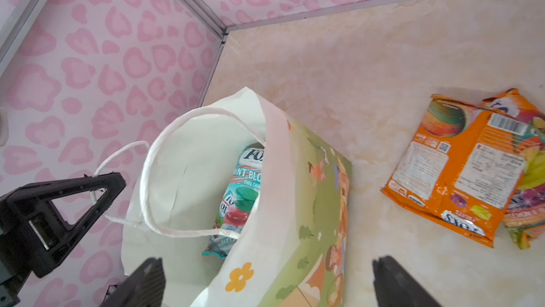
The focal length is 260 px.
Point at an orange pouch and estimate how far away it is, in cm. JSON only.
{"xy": [458, 174], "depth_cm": 32.9}
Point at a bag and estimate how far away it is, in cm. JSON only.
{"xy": [280, 275], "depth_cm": 23.6}
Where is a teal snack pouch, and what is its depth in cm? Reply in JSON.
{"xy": [241, 195], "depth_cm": 33.9}
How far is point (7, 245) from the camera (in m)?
0.199
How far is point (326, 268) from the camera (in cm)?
31.2
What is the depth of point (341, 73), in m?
0.522
